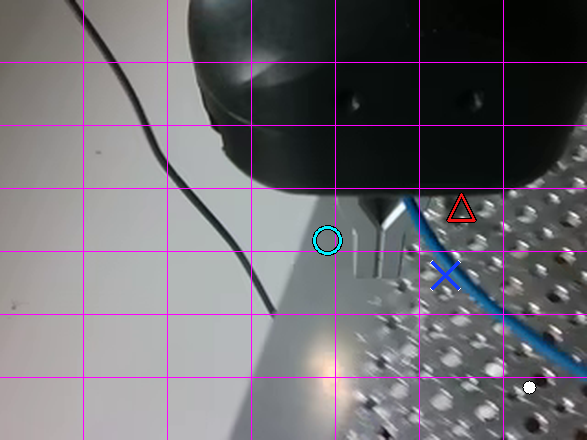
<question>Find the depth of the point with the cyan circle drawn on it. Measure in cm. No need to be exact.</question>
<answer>30 centimeters.</answer>
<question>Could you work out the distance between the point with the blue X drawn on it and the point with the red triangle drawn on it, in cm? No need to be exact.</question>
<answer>4 centimeters.</answer>
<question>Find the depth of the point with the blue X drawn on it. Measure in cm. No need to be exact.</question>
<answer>27 centimeters.</answer>
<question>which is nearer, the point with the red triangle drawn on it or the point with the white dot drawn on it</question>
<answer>The point with the white dot drawn on it.</answer>
